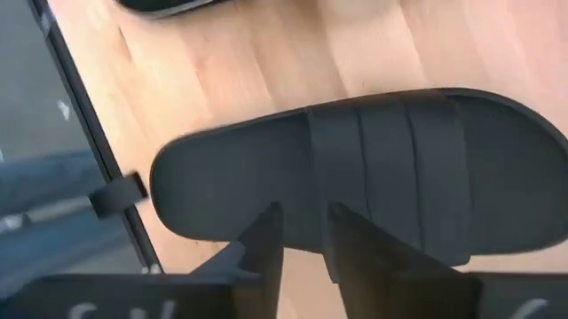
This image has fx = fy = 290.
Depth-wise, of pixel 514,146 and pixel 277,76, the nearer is pixel 514,146.
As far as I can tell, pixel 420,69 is 16.5 cm from the camera.
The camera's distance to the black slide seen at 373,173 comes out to 14.3 cm.
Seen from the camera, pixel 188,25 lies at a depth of 20.4 cm.
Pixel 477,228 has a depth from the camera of 16.3 cm.
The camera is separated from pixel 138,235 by 24.8 cm.
